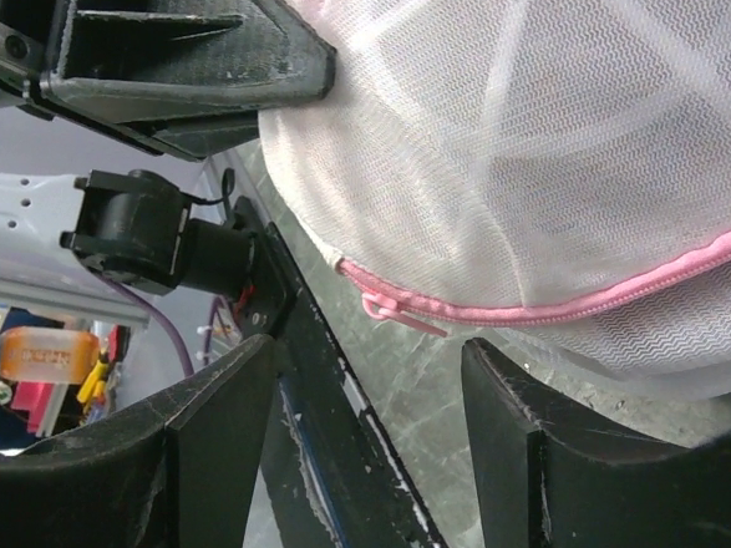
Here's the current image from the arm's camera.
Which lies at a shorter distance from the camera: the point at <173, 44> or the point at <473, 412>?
point at <473, 412>
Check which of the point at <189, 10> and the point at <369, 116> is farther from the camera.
point at <189, 10>
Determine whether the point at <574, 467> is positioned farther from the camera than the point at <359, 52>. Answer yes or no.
no
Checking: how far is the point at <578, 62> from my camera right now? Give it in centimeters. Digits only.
11.1
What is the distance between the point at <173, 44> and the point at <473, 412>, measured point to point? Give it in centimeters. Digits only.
13.2
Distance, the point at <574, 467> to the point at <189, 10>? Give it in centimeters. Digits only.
15.6
